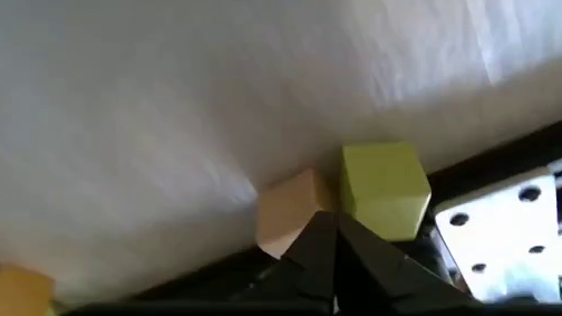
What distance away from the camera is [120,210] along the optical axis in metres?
0.174

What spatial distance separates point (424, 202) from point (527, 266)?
0.107 meters

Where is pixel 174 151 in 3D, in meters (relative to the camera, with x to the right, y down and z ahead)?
(-0.043, -0.003, 0.150)

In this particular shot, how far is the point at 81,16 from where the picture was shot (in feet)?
0.367

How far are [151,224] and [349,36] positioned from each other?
13.1cm

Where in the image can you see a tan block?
[289, 208]

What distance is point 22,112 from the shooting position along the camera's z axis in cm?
13.5

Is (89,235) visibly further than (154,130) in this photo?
Yes

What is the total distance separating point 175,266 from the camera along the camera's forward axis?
210 mm

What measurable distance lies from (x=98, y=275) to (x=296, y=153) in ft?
0.480

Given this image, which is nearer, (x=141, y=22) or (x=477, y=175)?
(x=141, y=22)

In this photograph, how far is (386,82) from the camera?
5.14 inches

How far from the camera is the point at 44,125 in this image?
139 millimetres

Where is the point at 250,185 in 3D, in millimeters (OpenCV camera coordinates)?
(-14, 13, 166)

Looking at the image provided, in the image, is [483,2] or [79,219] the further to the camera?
[79,219]

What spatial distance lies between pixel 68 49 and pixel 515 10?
0.469ft

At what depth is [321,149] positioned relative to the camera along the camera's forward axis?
0.499ft

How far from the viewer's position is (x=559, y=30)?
11.9cm
